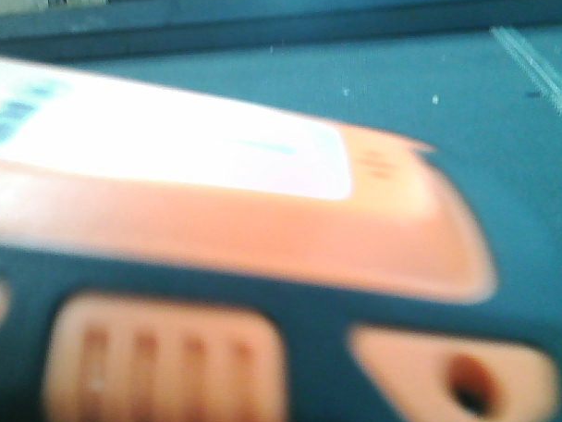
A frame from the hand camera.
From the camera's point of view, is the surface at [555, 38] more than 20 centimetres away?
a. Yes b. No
a

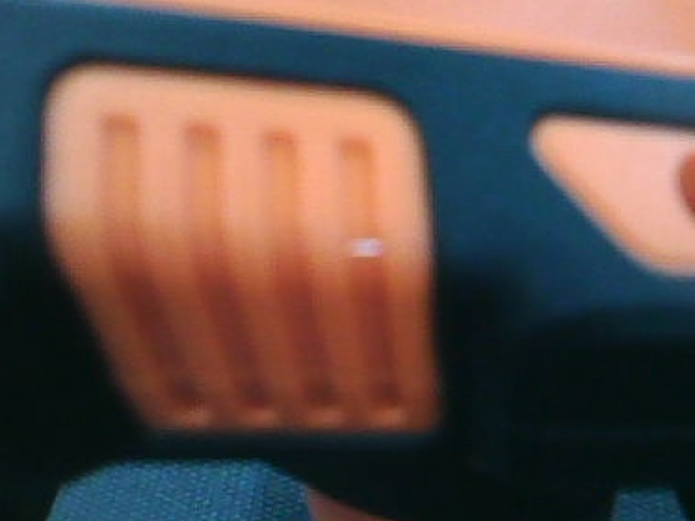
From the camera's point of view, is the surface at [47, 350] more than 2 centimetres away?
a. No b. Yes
b

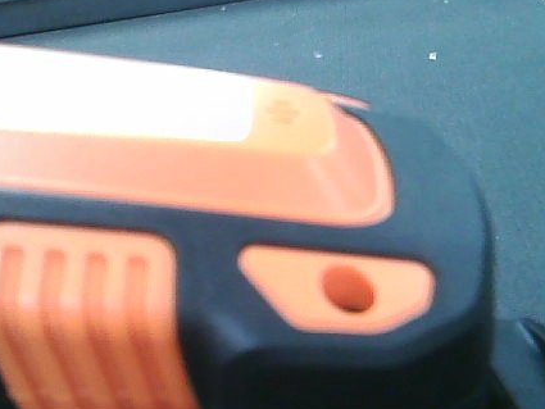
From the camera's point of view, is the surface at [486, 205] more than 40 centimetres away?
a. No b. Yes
a

